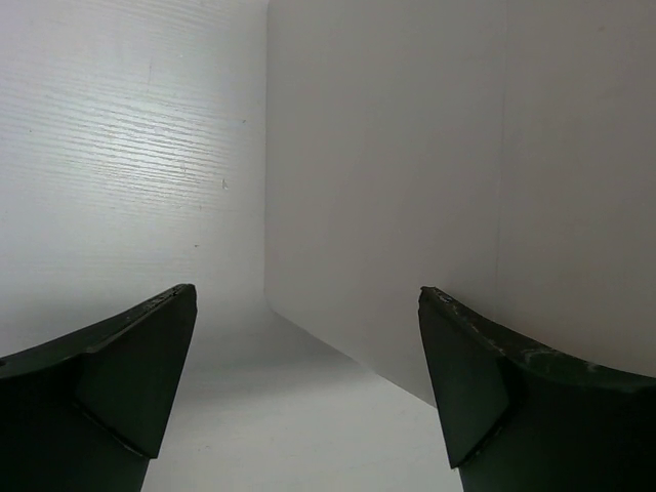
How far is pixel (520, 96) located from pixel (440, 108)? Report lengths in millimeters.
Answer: 33
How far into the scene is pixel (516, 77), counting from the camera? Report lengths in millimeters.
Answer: 118
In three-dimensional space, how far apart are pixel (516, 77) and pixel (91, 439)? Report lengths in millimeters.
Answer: 145
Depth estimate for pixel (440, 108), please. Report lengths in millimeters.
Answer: 146
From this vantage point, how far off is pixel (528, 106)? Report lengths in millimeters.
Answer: 115
